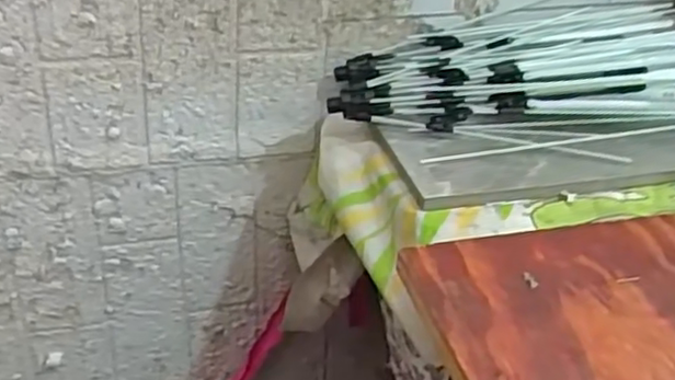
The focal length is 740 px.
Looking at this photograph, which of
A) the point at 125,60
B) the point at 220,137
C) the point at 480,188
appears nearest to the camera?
the point at 480,188

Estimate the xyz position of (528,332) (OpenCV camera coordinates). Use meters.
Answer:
(0.102, 0.076, 0.399)

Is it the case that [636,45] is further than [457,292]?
Yes

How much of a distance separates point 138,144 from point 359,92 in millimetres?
203

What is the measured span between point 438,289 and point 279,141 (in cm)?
29.2

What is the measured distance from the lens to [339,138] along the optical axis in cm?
60.5

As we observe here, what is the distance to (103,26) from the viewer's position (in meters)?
0.58

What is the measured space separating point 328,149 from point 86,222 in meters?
0.24

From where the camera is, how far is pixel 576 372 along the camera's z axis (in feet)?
1.23

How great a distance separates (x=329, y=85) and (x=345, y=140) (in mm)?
80

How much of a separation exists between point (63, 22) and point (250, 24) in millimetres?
146

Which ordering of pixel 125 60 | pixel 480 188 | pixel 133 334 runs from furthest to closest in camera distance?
1. pixel 133 334
2. pixel 125 60
3. pixel 480 188

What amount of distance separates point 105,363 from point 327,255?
0.993ft

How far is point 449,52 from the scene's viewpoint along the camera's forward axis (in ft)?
2.04

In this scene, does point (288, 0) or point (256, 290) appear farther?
point (256, 290)

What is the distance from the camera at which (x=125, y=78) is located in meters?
0.61

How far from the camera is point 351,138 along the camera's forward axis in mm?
602

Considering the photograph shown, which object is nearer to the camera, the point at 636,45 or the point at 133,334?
the point at 636,45

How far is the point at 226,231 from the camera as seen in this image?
0.72 metres

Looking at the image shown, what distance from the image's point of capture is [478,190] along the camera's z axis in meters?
0.53

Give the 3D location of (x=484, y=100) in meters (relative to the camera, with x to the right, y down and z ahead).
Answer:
(0.115, -0.070, 0.583)

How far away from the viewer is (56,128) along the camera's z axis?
2.008 ft

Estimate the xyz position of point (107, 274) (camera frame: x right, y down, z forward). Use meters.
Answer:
(-0.220, 0.081, 0.711)
